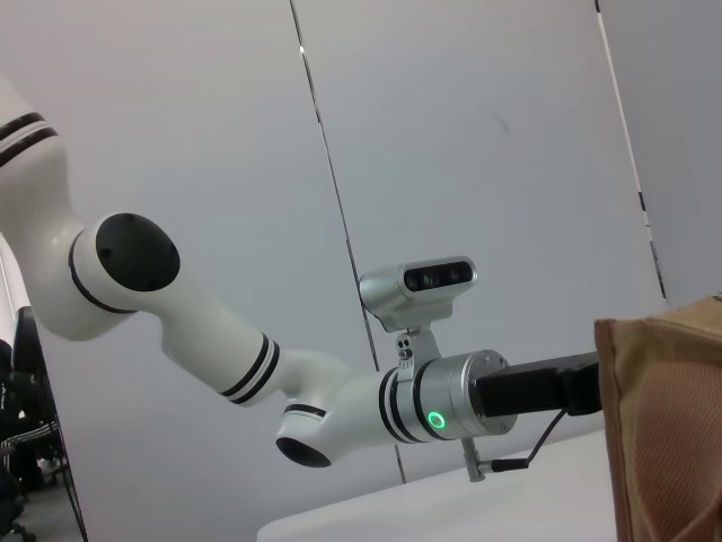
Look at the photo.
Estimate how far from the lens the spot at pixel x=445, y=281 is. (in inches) 22.0 in
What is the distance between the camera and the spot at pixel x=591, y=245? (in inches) 36.3 in
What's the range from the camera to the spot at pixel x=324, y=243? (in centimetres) 87.4 cm
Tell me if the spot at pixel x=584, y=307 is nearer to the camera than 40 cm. No
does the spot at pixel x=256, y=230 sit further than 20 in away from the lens Yes
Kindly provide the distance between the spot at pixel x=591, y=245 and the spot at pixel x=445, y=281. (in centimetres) 43.7 cm
